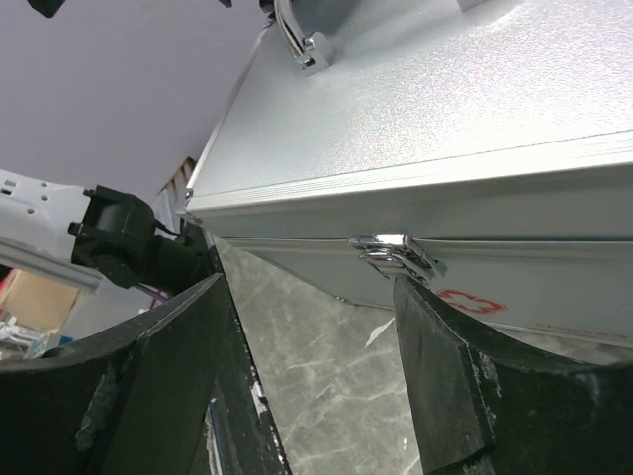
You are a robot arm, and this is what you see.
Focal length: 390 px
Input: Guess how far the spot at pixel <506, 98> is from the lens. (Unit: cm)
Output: 10.4 cm
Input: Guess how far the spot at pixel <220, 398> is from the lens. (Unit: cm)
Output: 36.9 cm
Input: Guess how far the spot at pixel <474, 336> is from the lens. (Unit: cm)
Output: 8.5 cm
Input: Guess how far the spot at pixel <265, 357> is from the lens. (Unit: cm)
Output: 35.6 cm
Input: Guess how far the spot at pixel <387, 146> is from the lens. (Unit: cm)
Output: 12.8 cm
